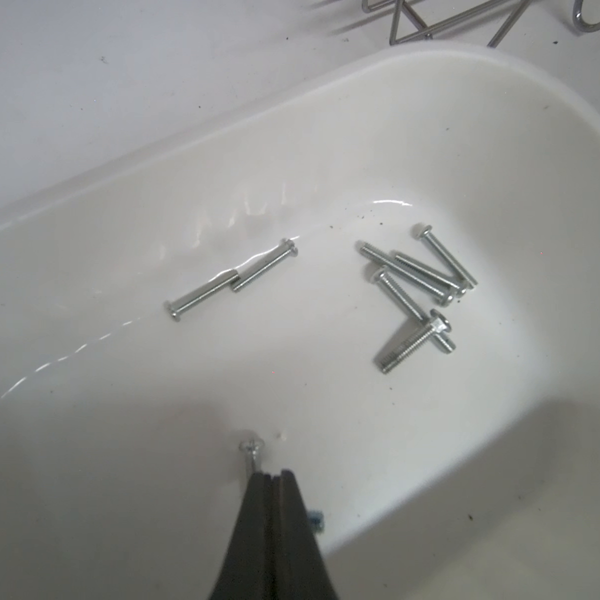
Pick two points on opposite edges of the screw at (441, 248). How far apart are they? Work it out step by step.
True size ≈ 3.4 cm
Edges: (422, 229), (476, 284)
Size in pixels = √((476 − 422)² + (284 − 229)²) = 77 px
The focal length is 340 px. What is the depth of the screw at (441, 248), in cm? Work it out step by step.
Distance from the camera = focal length × true size / size in pixels = 340 × 3.4 / 77 = 15.0 cm
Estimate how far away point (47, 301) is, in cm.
12.3
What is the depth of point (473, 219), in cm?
14.9
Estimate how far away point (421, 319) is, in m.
0.15
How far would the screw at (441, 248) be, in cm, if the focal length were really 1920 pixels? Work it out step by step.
Distance from the camera = focal length × true size / size in pixels = 1920 × 3.4 / 77 = 84.8 cm
